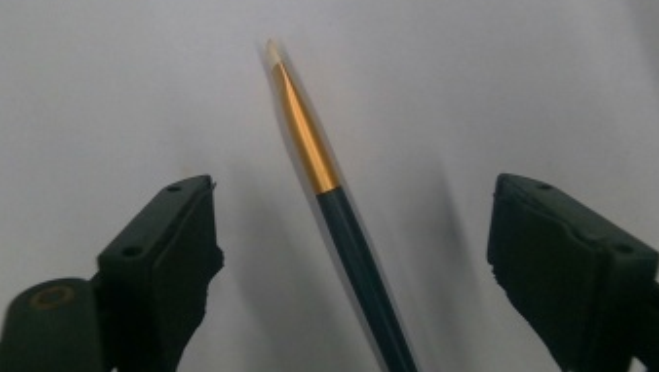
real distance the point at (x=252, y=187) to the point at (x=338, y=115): 0.03m
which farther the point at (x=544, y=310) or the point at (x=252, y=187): the point at (x=252, y=187)
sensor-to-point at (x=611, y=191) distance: 0.12m
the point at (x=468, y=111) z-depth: 0.12m
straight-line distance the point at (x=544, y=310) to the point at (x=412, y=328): 0.05m
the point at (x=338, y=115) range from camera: 0.12m
